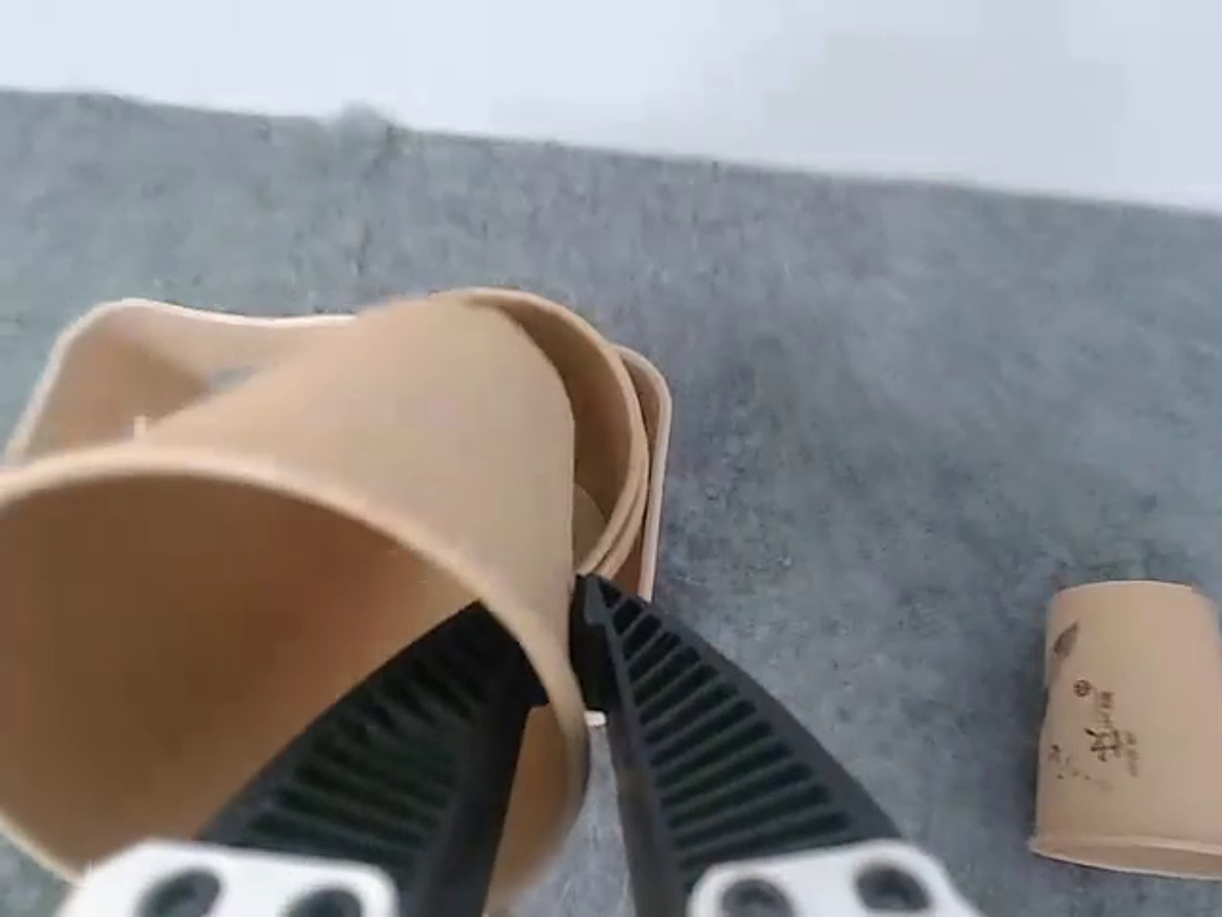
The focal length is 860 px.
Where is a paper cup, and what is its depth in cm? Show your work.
Position in the image: (1131, 740)
Endpoints: (1125, 870), (1148, 580)
Apparent span = √((1148 - 1125)² + (870 - 580)²) = 291 px
Real span ≈ 10.0 cm
Distance = focal length · real span / apparent span = 860 · 10.0 / 291 = 29.6 cm
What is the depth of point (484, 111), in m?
0.45
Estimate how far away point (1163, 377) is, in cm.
38.2
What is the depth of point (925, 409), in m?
0.38
